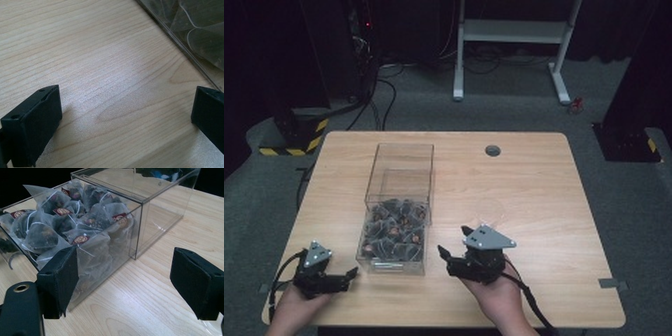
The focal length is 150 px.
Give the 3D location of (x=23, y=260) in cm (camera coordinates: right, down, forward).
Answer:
(-16.0, 1.6, 27.4)

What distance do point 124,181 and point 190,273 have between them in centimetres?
34.4

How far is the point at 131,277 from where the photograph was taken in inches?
9.60

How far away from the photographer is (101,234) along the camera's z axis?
176 mm

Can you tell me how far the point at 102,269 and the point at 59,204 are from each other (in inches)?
4.38

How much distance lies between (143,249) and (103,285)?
0.10 m

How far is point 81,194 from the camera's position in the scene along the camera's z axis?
0.769 feet

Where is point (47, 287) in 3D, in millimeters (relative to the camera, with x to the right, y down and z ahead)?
(-28, 16, 67)

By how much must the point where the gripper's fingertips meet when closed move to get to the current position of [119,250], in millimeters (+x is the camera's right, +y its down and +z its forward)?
(2, -8, 113)

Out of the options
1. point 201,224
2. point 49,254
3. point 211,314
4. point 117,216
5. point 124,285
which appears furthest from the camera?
point 201,224

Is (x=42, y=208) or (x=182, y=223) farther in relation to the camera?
(x=182, y=223)

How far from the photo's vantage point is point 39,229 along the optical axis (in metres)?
0.17

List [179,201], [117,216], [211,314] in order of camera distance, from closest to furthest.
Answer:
[211,314], [117,216], [179,201]

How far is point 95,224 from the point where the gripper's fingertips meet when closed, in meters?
0.09

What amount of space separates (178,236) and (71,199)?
22.2 cm

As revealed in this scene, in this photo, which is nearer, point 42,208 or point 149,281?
point 42,208

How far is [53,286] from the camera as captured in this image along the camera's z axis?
67 mm

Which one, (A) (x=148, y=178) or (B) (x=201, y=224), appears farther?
(A) (x=148, y=178)

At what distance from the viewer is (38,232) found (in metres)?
0.17

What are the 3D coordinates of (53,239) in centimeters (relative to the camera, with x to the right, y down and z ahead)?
(-6.7, -1.4, 17.5)

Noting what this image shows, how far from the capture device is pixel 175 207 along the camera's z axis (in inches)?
11.23

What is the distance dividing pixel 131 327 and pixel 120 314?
22mm

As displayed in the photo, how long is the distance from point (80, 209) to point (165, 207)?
0.14m

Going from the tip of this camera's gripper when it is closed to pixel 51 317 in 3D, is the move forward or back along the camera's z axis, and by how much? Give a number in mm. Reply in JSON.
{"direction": "back", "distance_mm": 41}

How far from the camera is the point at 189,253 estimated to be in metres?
0.09

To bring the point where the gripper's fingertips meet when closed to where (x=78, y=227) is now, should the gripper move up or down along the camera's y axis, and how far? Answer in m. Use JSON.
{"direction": "up", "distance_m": 0.038}

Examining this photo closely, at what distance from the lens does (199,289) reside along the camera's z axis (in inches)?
2.98
